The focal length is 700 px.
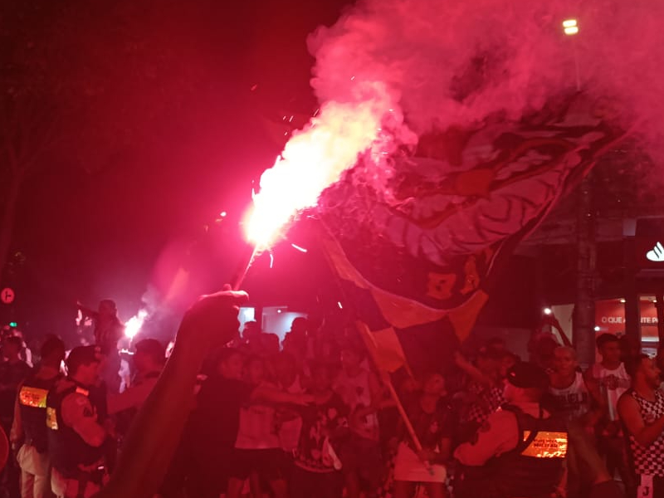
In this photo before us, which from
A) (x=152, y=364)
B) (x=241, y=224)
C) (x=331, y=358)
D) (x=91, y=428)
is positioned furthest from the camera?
(x=331, y=358)

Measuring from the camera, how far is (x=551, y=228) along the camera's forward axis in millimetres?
17873

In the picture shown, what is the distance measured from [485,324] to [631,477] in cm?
1054

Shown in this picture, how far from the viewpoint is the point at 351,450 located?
24.9 ft

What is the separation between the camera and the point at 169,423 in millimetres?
1835

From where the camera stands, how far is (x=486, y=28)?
7951 mm

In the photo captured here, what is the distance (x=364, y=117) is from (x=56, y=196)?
60.5 ft

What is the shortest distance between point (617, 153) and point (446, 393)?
9861 millimetres

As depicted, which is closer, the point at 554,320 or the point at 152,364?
the point at 152,364

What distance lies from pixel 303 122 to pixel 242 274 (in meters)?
3.93

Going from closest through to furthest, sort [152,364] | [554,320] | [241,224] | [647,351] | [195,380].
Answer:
[195,380] → [241,224] → [152,364] → [554,320] → [647,351]

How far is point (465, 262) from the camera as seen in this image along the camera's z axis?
7.04 m

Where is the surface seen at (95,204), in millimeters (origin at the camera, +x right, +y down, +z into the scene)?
(-8181, -1540, 24675)

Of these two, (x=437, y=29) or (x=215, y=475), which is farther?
(x=437, y=29)

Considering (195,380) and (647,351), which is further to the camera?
(647,351)

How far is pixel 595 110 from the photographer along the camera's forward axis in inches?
285

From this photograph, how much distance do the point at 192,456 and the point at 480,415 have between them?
2.57 m

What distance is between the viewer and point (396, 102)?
754 cm

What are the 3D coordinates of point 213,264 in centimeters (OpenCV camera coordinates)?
(-334, 43, 2003)

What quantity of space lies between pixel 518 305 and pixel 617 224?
10.1 ft

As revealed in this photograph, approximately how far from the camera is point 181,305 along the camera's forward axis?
74.1 feet

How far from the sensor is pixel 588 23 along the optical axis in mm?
8026

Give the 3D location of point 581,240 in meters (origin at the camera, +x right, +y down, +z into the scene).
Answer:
(4.29, -0.15, 12.00)
